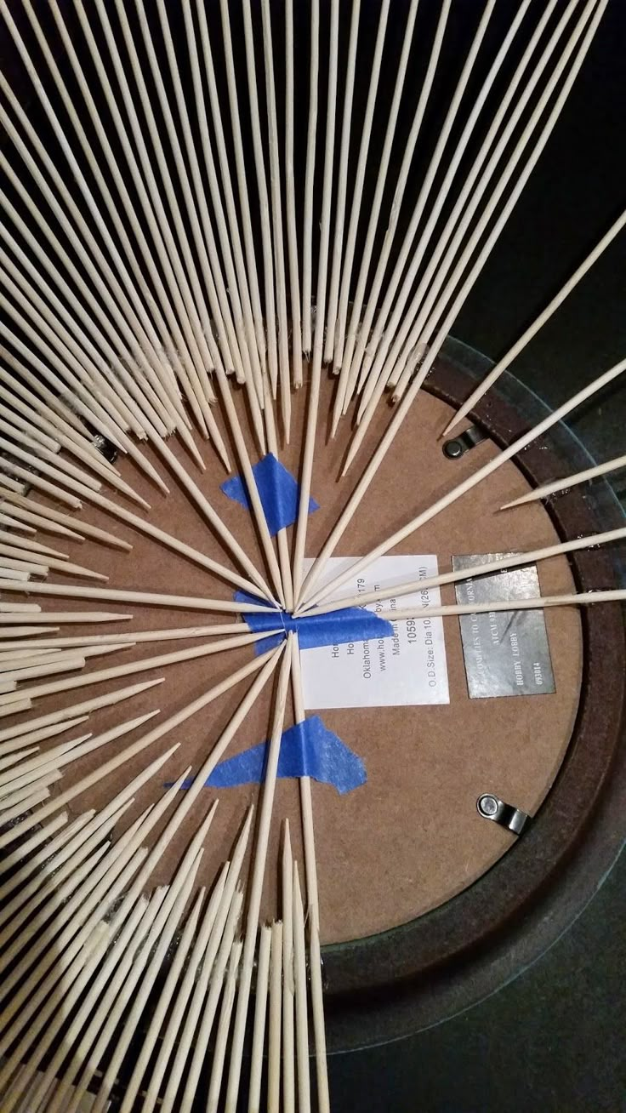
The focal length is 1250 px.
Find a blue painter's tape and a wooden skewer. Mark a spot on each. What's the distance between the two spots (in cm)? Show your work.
Blue painter's tape: pixel (296, 759), depth ~ 54.3 cm
Wooden skewer: pixel (311, 898), depth ~ 51.2 cm
Offset in the image plane ~ 5.3 cm
Depth offset = 54.3 - 51.2 = 3.1 cm
Total distance = sqrt(offset in the image plane**2 + depth offset**2) = sqrt(5.3**2 + 3.1**2) = 6.1 cm
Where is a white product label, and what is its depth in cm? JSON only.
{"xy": [382, 657], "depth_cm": 56.5}
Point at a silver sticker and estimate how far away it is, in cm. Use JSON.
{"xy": [503, 633], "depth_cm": 57.0}
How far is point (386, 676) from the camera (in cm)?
56.2
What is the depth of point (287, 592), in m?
0.555
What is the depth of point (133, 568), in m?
0.568
